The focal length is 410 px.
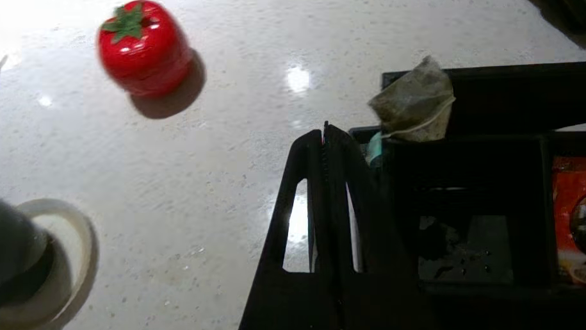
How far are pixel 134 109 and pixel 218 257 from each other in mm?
166

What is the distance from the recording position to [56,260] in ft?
1.09

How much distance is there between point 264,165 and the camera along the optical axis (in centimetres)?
32.9

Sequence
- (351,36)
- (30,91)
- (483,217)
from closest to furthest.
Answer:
(483,217) < (351,36) < (30,91)

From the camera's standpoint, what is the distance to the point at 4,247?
27.8cm

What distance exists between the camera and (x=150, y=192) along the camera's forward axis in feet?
1.11

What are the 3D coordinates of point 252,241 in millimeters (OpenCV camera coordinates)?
(-31, 57, 307)

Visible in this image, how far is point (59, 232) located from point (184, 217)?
0.362ft

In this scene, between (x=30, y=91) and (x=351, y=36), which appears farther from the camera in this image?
(x=30, y=91)

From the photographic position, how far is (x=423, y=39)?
34.9 cm

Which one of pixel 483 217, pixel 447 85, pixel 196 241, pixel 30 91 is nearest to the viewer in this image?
pixel 447 85

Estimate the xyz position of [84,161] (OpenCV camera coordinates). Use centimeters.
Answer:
(-18.8, -0.3, 36.5)

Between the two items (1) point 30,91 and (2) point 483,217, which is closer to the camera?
(2) point 483,217

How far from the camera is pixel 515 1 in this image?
1.141 feet

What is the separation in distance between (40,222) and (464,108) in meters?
0.34

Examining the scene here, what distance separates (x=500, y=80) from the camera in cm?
22.5

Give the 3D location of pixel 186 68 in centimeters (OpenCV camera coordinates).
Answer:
(-9.6, -8.6, 36.5)

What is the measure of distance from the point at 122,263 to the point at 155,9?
0.683 ft

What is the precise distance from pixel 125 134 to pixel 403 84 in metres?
0.26

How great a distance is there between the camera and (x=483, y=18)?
34.7 centimetres

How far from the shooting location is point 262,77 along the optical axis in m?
0.36

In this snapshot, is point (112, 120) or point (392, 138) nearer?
point (392, 138)

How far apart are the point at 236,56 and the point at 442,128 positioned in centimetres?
22.6
